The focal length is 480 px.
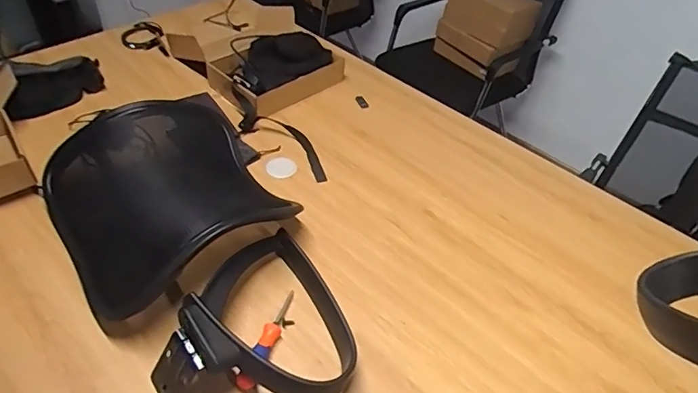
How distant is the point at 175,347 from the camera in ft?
2.288

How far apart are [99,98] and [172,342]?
815 mm

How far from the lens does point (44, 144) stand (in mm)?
1126

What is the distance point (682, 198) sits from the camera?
1.208 metres

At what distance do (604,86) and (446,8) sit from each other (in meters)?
0.834

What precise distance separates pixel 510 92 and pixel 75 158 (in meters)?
1.815

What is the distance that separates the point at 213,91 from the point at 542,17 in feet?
4.742

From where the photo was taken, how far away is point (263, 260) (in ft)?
2.909

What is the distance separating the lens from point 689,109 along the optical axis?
1272 millimetres

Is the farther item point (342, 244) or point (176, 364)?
point (342, 244)

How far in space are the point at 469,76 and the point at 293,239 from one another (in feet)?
4.885

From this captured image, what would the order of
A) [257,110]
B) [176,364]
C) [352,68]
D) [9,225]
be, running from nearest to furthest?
[176,364], [9,225], [257,110], [352,68]

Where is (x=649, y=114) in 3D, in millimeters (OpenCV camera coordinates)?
(833, -226, 1338)

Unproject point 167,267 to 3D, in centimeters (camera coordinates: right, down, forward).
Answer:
(-28.0, 10.9, 74.4)

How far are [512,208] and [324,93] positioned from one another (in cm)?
57.4

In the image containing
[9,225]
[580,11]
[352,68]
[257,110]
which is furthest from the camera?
[580,11]

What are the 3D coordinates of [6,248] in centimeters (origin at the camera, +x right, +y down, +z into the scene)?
(-66.9, 10.1, 94.4)

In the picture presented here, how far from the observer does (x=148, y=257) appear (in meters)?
0.782

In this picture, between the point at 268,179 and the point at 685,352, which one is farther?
the point at 268,179

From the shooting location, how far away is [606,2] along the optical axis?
6.679ft

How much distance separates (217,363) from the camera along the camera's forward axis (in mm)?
639

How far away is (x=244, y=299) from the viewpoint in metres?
0.840
